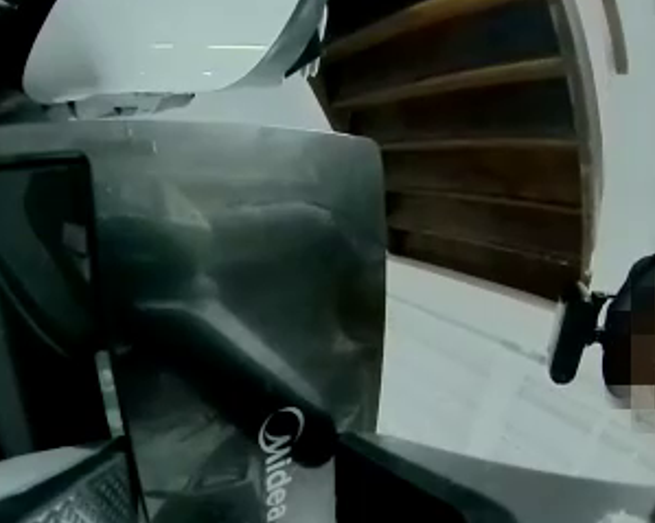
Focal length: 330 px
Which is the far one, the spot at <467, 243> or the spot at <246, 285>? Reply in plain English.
Of the spot at <467, 243> and the spot at <246, 285>, the one farther from the camera is the spot at <467, 243>.
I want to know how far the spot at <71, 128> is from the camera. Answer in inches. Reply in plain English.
The depth at the spot at <71, 128> is 2.2 inches.
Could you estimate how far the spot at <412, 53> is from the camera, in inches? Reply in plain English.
From the viewpoint of this photo, the spot at <412, 53> is 51.6 inches away.
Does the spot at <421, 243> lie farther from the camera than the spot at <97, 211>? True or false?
True
